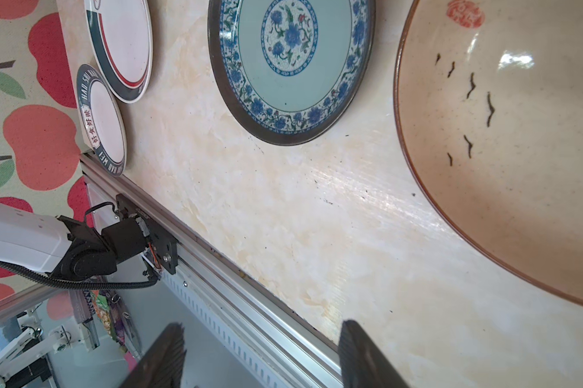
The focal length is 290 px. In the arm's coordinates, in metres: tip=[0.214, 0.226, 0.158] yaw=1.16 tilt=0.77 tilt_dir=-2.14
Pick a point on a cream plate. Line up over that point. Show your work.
Cream plate: pixel (534, 71)
Spot straight below the gripper: (407, 193)
Gap right in the image ≈ 0.046 m
Gap up in the image ≈ 0.076 m
Image right, in the arm's axes = (cos(yaw), sin(yaw)) = (cos(1.16), sin(1.16)) = (0.399, 0.917)
Image up, in the arm's axes = (-sin(yaw), cos(yaw)) = (-0.917, 0.399)
Move = gap right × image right + gap up × image up = 0.046 × (0.399, 0.917) + 0.076 × (-0.917, 0.399) = (-0.051, 0.073) m
Target = tip + move = (0.214, 0.226) + (-0.051, 0.073) = (0.163, 0.299) m
Distance to move = √((-0.051)² + 0.073²) = 0.089 m
Lined up before the move (within 0.02 m)? 0.089 ≥ 0.02, so no
